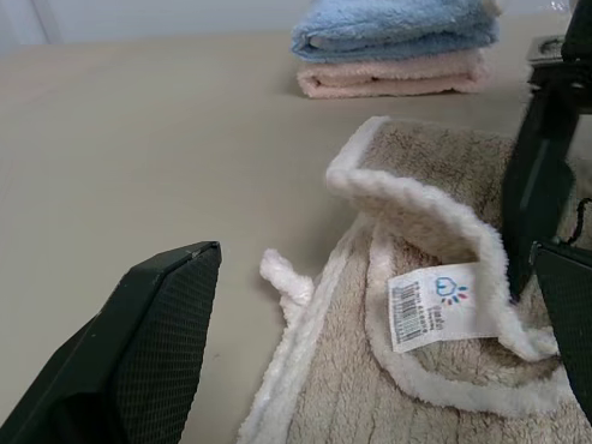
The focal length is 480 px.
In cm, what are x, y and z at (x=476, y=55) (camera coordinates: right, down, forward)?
(14.0, -12.9, 35.6)

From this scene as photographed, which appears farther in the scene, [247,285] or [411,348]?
[247,285]

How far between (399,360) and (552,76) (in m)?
0.106

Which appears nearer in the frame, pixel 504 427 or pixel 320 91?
pixel 504 427

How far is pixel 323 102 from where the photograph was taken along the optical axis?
0.375 metres

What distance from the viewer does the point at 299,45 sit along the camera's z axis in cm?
37.8

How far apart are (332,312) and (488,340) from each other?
2.24 inches

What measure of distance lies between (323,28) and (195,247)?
308 mm

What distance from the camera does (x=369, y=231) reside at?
196 mm

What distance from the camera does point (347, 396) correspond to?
146 mm

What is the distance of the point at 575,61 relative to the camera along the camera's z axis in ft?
0.464

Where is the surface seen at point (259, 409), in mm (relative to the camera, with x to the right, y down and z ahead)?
(-11, 58, 147)

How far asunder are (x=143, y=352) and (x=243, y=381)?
98mm

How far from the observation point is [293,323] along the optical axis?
0.579ft

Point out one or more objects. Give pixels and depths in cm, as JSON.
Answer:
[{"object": "pink folded towel", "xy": [388, 75], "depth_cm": 37.7}, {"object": "white barcode label", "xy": [429, 305], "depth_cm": 14.4}]

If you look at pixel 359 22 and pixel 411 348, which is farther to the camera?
pixel 359 22

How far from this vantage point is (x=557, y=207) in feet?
0.511

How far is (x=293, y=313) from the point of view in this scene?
0.593ft
